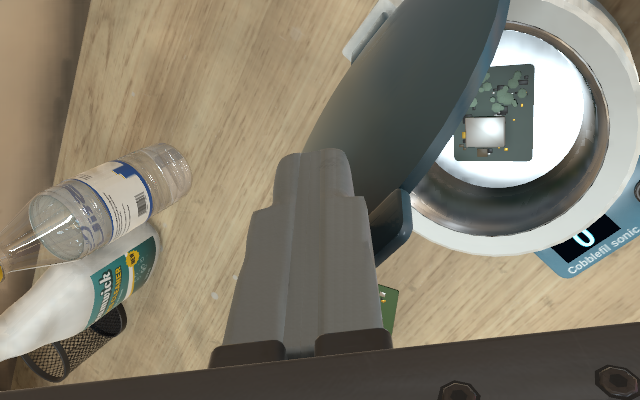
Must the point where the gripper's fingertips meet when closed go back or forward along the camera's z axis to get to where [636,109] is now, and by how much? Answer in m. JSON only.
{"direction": "forward", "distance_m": 0.084}

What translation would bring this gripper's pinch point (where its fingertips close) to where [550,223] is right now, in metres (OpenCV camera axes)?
(0.127, 0.016, 0.122)

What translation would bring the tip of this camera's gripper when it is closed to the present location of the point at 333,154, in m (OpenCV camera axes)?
(0.004, -0.010, -0.013)

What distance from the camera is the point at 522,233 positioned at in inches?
11.19

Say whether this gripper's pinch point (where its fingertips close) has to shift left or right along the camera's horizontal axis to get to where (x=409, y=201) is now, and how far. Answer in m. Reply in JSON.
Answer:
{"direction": "right", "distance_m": 0.025}

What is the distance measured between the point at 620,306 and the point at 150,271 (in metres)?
0.466

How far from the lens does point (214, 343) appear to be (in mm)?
600

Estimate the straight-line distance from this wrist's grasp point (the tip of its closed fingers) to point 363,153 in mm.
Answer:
27

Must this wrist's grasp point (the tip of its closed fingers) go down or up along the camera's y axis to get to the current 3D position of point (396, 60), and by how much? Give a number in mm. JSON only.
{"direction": "up", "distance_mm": 50}

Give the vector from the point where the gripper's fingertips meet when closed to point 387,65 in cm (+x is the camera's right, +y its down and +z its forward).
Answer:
(2.7, -5.0, 4.3)

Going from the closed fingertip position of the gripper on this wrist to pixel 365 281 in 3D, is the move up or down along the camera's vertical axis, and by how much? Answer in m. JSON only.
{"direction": "down", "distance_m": 0.018}

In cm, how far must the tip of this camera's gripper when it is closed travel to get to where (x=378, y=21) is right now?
14.6

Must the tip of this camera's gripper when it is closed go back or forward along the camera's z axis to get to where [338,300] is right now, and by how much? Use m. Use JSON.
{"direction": "back", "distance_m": 0.064}

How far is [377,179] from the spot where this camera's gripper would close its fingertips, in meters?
0.019

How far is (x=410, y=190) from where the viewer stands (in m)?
0.147

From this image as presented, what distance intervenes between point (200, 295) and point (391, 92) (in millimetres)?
456

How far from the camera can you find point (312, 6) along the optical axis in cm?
39.1

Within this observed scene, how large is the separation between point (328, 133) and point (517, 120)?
146mm

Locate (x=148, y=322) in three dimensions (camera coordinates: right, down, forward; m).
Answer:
(-0.218, 0.156, 0.638)

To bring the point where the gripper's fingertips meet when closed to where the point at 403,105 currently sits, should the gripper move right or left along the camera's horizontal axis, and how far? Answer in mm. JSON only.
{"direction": "right", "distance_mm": 27}
